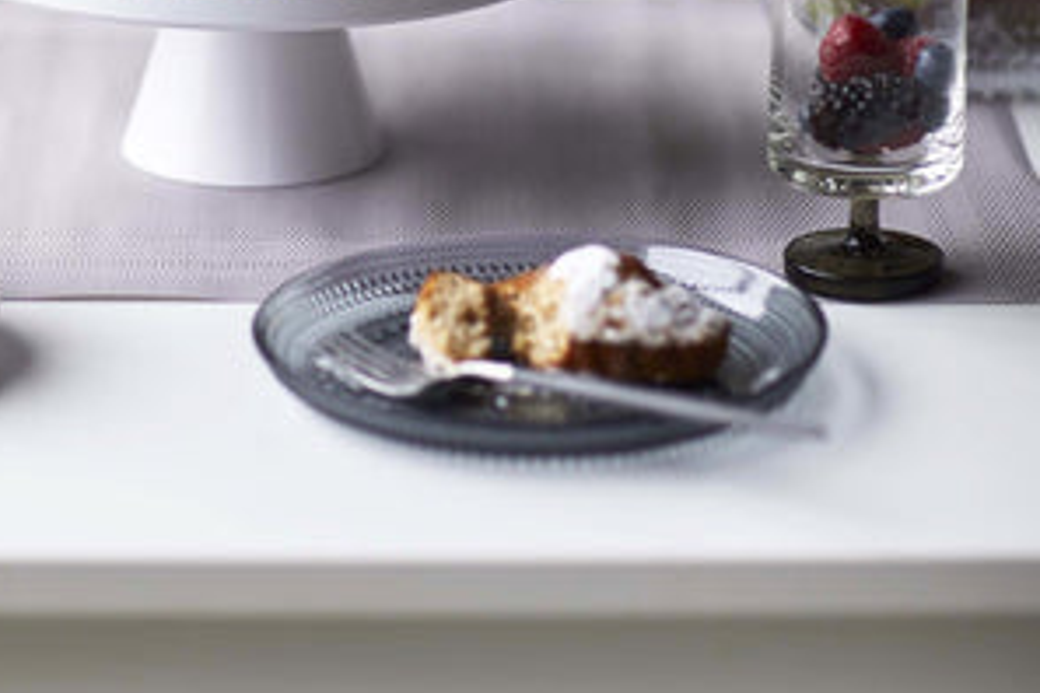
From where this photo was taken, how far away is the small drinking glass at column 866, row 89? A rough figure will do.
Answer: Roughly 120 cm.
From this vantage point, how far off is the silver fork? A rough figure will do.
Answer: Roughly 109 cm.
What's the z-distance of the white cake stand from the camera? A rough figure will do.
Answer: Roughly 132 cm.
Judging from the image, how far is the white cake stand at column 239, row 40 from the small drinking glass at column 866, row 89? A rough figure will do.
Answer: Roughly 23 cm.
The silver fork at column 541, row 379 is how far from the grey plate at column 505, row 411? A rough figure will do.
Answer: Roughly 2 cm.
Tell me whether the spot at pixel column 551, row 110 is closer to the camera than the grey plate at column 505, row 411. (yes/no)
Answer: No.
